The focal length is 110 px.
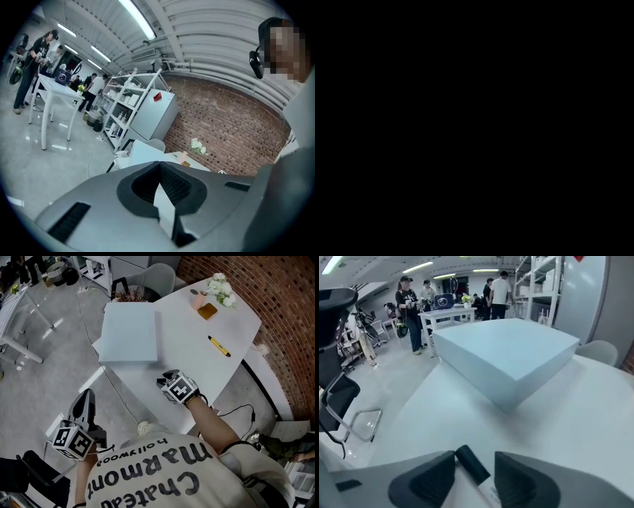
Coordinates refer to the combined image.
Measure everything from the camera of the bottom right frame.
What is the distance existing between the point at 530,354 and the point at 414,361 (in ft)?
7.275

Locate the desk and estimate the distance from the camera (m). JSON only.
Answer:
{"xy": [572, 420], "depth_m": 0.130}

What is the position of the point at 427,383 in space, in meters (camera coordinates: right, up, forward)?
(-0.092, -0.001, 0.202)

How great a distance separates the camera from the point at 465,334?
0.714 ft

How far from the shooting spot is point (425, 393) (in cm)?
18.0

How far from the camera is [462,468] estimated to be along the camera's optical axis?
0.308 ft

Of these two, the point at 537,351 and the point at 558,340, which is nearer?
the point at 537,351

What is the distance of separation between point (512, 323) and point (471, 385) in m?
0.256

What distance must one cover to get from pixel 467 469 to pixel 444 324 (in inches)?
70.87

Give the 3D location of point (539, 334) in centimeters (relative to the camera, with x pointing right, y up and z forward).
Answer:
(14.7, 11.5, 23.8)

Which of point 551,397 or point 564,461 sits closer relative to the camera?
point 564,461

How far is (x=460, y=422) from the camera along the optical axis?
0.137 m

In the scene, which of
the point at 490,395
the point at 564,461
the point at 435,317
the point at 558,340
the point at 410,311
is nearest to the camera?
the point at 564,461

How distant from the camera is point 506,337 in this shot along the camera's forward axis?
204mm

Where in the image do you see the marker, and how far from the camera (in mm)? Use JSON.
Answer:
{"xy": [472, 466], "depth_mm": 86}

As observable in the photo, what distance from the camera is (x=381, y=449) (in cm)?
10.2

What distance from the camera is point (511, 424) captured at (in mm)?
132

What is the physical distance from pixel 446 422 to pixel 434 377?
0.110 metres

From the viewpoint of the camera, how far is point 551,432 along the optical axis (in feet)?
0.390
